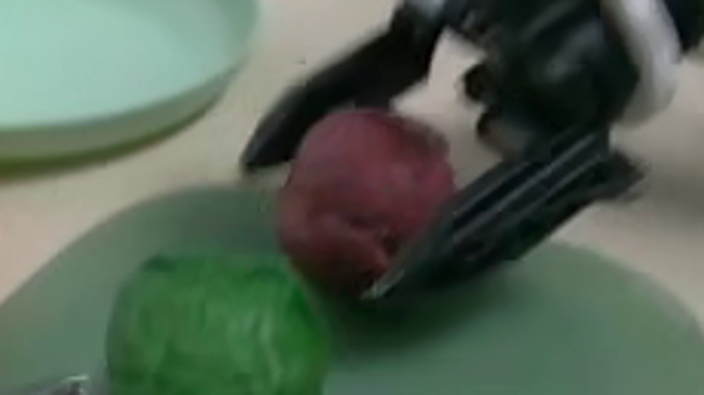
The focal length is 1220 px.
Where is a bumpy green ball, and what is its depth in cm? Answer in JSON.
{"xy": [215, 341], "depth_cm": 27.1}
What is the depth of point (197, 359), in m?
0.269
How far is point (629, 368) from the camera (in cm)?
35.1
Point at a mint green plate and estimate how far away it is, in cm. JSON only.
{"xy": [13, 41], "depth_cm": 49.6}
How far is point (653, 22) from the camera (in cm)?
35.8
